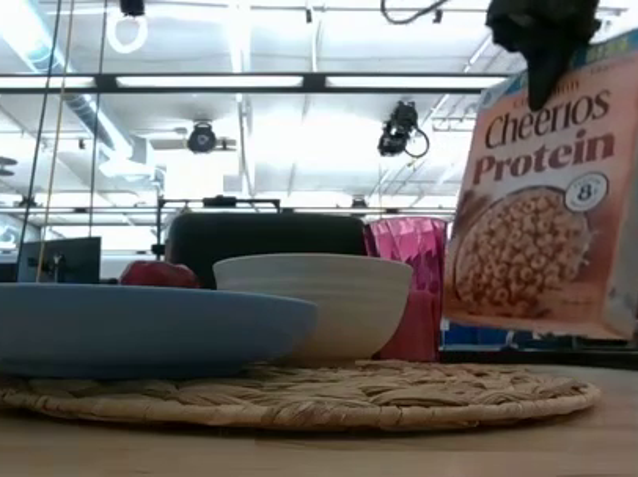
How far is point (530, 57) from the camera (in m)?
0.567
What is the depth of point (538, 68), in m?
0.563
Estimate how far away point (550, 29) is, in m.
0.534
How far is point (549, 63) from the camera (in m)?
0.549
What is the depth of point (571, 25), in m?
0.538
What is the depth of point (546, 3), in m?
0.502
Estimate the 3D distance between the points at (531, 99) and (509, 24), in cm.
9.7
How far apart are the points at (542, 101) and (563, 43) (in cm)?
5.9
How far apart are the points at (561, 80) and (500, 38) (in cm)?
10.4
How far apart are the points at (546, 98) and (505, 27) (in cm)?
10.4
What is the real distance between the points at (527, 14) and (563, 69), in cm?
7.6
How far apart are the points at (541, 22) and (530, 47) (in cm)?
2.9
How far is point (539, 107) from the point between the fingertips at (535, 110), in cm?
0.7
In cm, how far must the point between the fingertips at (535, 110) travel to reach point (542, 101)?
1.2
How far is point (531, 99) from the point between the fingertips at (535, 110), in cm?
1.3
